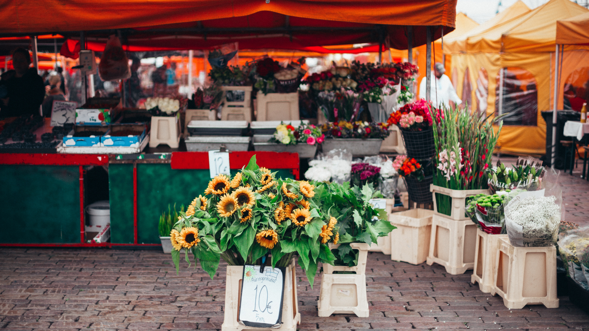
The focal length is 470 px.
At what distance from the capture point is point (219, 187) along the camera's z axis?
2842 mm

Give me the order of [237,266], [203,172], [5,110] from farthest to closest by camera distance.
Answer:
[5,110], [203,172], [237,266]

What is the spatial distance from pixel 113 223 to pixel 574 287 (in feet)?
14.0

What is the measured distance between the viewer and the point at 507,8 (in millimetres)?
12344

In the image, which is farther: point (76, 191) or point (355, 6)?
point (76, 191)

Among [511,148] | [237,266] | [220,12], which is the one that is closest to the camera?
[237,266]

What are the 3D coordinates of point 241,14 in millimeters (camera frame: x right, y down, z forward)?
(-460, -1308, 4059)

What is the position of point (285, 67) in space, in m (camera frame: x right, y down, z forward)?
(-0.11, -1.26, 6.00)

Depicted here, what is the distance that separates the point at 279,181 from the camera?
2.88 m

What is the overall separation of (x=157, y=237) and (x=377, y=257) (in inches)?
91.4

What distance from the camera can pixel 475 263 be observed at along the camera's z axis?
4082 millimetres

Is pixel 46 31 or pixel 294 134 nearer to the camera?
pixel 46 31

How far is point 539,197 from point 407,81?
286 cm

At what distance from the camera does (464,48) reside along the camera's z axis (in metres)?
11.7

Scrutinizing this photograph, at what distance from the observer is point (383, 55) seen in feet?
24.2

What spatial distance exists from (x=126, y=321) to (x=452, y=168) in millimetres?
2959

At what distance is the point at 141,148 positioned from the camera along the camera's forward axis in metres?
4.92

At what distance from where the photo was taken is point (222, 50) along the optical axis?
239 inches

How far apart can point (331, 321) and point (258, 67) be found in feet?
11.1

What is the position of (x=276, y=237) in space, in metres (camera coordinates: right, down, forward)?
(-0.10, 0.41, 2.68)

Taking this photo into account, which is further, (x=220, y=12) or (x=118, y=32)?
(x=118, y=32)

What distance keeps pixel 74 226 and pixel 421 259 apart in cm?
360

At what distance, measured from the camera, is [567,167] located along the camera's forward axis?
33.2 ft
